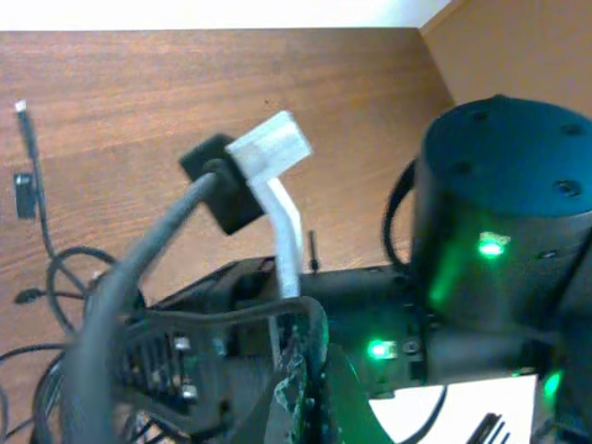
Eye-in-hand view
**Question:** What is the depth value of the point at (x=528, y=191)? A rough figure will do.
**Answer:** Estimated at 10 centimeters.

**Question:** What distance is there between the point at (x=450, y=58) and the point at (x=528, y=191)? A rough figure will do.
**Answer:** It comes to 92 centimeters.

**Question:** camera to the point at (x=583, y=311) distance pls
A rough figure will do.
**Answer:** Depth: 13 centimeters.

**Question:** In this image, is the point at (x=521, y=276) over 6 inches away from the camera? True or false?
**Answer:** false

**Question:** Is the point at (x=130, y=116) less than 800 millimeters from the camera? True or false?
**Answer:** true

